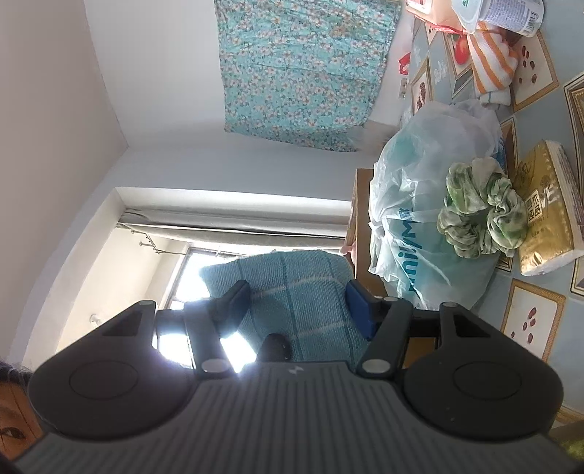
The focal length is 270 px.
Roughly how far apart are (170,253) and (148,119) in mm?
1783

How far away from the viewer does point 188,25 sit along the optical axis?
4.821 feet

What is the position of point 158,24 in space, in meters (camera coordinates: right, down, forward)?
(-1.014, -1.457, 1.444)

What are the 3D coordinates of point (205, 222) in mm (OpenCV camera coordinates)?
(-696, 10, 2028)

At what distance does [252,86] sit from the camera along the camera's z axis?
184.2 cm

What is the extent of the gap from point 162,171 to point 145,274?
1604 mm

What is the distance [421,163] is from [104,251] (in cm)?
289.8

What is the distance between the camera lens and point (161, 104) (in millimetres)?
2009

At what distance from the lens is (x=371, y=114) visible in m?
1.858

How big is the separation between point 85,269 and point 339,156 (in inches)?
90.60

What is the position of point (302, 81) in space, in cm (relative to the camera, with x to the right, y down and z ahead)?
(4.3, -98.5, 175.4)

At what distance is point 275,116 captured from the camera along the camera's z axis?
2.011 m

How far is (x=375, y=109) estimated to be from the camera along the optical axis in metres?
1.820

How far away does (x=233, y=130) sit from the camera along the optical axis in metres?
2.170

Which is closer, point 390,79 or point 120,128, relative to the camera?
point 390,79

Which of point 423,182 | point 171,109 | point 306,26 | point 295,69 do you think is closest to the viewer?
point 423,182

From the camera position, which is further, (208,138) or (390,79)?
(208,138)

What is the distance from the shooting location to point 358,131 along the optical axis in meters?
1.967

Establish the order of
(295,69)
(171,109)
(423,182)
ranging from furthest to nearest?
(171,109), (295,69), (423,182)

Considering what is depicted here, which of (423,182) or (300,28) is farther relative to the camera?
(300,28)

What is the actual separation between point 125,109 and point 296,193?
5.993 ft

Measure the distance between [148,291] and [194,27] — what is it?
2.963m

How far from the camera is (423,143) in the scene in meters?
0.222
